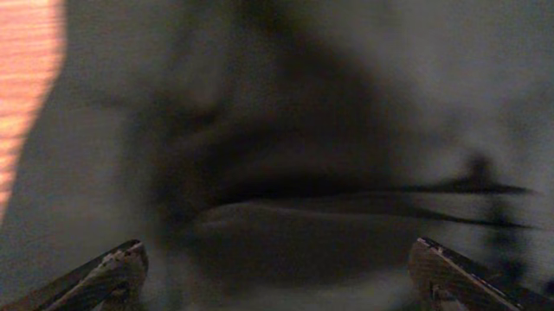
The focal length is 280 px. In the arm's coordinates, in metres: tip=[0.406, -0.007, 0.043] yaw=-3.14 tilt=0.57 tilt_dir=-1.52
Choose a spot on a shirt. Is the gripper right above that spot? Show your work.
Shirt: at (286, 130)
Where the gripper would land: (280, 231)
Offset right in the picture ≈ 0.002 m
Offset up in the picture ≈ 0.053 m
Picture right, in the arm's axes = (cos(yaw), sin(yaw)) = (cos(-3.14), sin(-3.14)) = (-1.000, -0.002)
Picture up, in the arm's axes = (-sin(yaw), cos(yaw)) = (0.002, -1.000)
Move = offset right × picture right + offset up × picture up = 0.002 × (-1.000, -0.002) + 0.053 × (0.002, -1.000) = (-0.002, -0.053) m
Target = tip + move = (0.406, -0.007) + (-0.002, -0.053) = (0.404, -0.060) m
Distance to move = √((-0.002)² + (-0.053)²) = 0.053 m
Lined up (within 0.02 m)? 0.053 ≥ 0.02, so no
